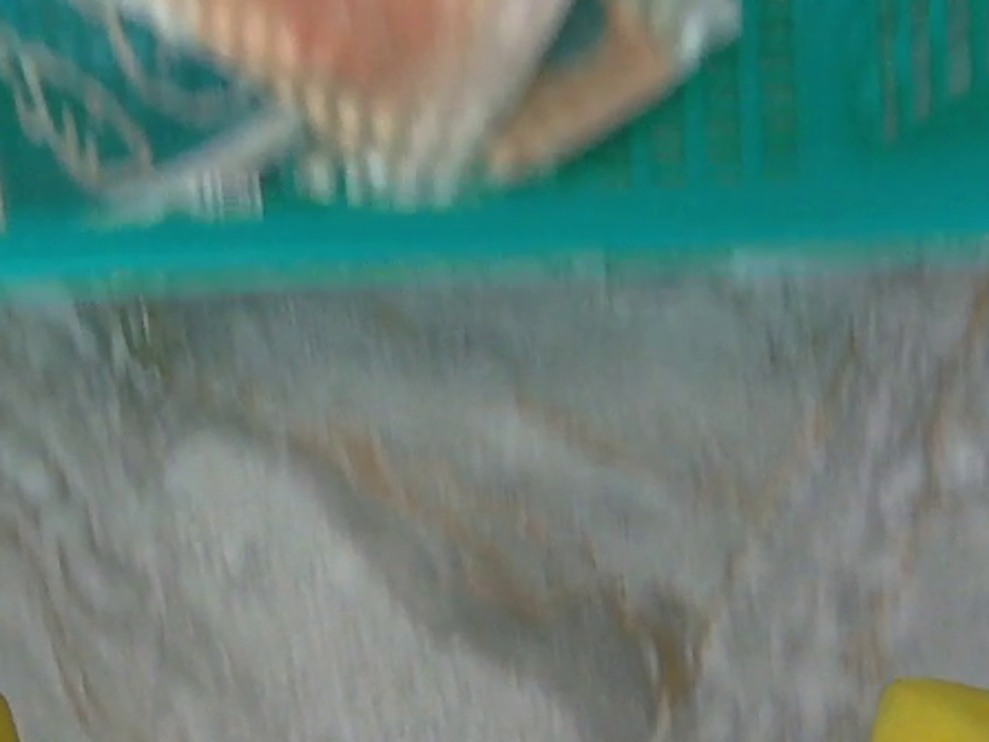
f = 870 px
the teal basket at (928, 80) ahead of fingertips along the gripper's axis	0.143 m.
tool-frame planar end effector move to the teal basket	0.114 m right, 0.054 m up.
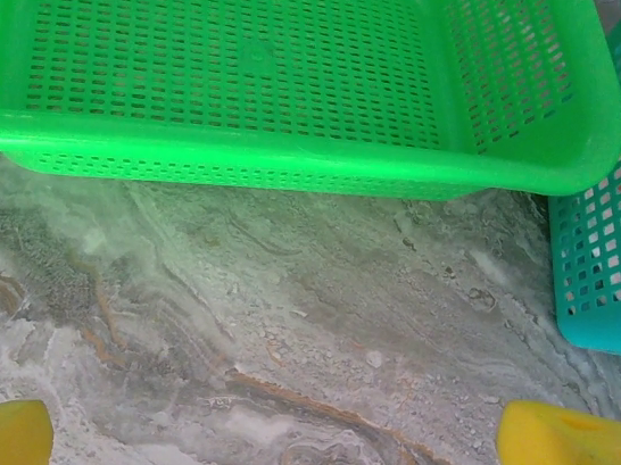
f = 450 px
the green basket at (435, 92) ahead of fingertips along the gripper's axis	0.295 m.
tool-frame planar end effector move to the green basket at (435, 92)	0.124 m right, 0.040 m up.
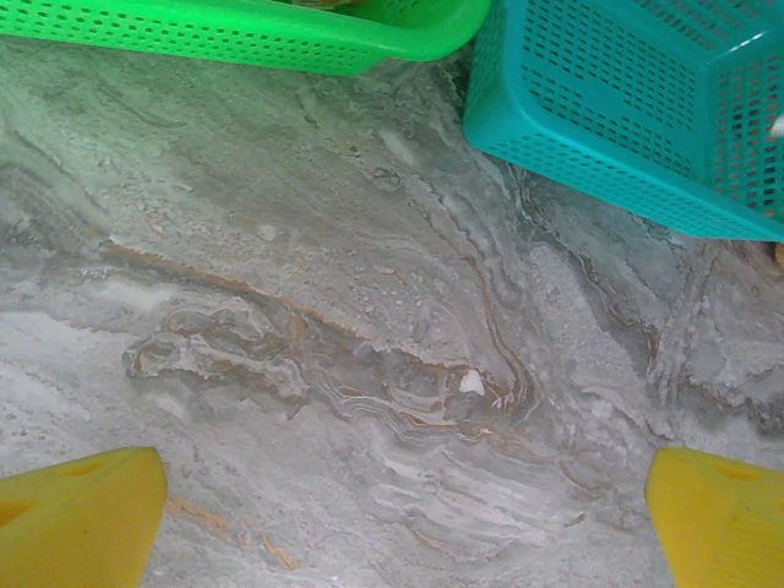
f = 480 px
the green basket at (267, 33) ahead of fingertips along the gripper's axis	0.180 m.
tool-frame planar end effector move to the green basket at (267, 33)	0.063 m left, 0.085 m up.
